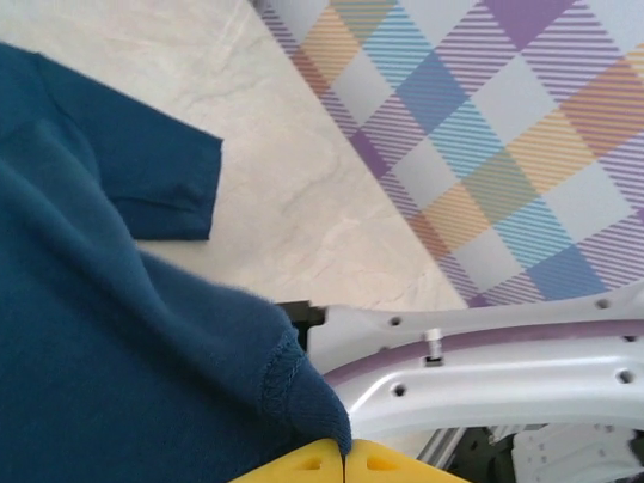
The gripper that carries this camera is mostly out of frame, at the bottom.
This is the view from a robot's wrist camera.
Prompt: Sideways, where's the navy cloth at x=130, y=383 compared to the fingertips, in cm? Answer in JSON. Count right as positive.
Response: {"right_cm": -7.6}

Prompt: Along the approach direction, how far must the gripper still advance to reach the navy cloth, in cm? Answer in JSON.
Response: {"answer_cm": 6.7}

